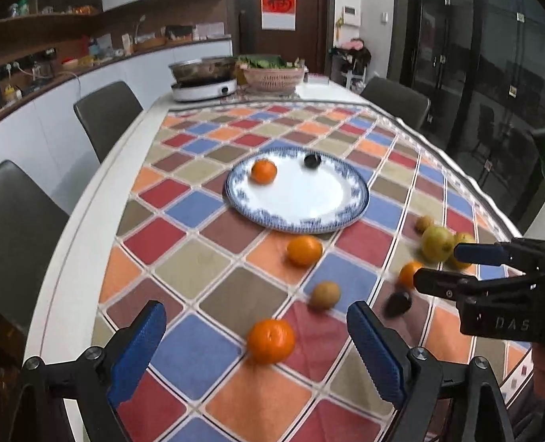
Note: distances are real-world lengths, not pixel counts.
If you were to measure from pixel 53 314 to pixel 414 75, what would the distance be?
2333 millimetres

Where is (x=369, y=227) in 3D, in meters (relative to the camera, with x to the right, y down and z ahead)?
(0.135, 0.008, 0.322)

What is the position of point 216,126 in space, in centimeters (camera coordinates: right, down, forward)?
(-13.7, -24.2, 57.7)

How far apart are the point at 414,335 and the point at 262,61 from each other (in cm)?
102.2

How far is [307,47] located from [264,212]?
2.48m

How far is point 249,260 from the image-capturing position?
27.6cm

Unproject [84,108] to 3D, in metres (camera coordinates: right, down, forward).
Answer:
(-0.642, -0.412, 0.595)

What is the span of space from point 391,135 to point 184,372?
27.34 inches

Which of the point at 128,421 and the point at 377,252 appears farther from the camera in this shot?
the point at 377,252

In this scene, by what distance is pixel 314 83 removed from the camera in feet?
3.44

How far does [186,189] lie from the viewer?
14.77 inches

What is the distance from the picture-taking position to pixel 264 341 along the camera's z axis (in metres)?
0.18

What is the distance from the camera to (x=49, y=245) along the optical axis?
1.667ft

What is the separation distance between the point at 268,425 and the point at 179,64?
0.96 m

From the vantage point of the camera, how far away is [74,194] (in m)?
0.90

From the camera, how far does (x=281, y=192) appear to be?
369mm

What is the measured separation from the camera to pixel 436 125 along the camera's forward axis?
1.41m

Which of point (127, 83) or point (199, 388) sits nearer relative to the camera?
point (199, 388)

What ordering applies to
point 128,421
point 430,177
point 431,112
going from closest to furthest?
point 128,421, point 430,177, point 431,112

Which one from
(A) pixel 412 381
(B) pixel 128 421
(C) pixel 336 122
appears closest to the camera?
(A) pixel 412 381

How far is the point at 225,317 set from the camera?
0.732ft

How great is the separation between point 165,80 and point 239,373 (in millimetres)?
2080

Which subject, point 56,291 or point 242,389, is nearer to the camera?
point 242,389
